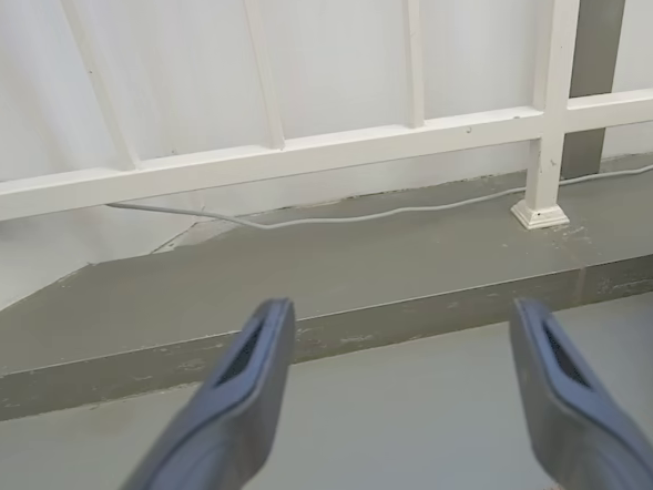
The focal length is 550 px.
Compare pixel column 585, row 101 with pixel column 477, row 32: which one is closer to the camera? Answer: pixel column 585, row 101
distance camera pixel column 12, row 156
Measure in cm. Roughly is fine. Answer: 78
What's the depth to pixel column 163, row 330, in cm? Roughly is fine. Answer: 73
